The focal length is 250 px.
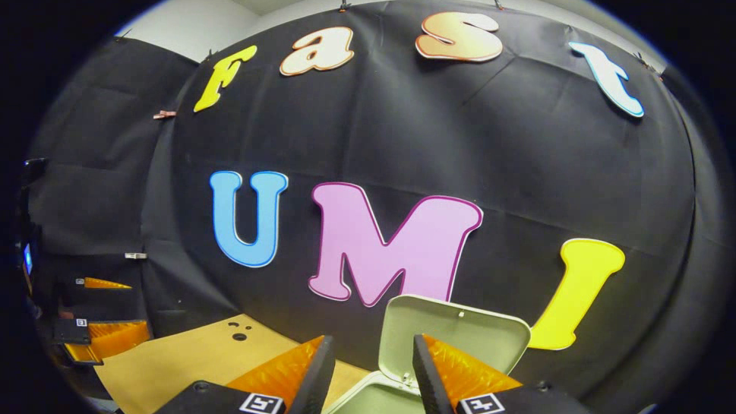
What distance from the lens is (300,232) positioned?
21.50 inches

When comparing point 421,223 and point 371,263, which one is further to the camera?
point 371,263

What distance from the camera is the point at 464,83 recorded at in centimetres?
39.6

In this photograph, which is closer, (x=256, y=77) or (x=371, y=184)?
(x=371, y=184)

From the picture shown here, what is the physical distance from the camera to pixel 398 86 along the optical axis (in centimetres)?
45.2

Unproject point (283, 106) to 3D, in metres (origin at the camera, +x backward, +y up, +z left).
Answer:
(-0.543, 0.290, 0.208)

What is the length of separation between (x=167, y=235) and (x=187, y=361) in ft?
1.98

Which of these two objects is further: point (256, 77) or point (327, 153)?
point (256, 77)

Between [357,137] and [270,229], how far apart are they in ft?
1.07

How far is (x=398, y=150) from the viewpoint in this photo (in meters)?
0.45

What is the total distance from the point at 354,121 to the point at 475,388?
515 mm

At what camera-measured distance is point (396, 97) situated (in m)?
0.46

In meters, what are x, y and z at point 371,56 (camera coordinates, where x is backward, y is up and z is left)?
(-0.475, 0.405, -0.004)

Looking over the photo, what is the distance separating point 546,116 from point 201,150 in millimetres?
940

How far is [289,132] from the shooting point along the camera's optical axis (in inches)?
21.25

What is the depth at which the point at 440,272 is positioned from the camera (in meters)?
0.42

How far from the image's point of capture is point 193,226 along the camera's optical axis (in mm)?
735

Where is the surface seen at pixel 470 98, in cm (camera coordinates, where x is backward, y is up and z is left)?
(-39.3, 23.9, -18.7)

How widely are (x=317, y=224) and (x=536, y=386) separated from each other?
0.51 metres

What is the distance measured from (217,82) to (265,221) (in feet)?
2.00

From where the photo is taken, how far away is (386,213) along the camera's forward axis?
0.46m
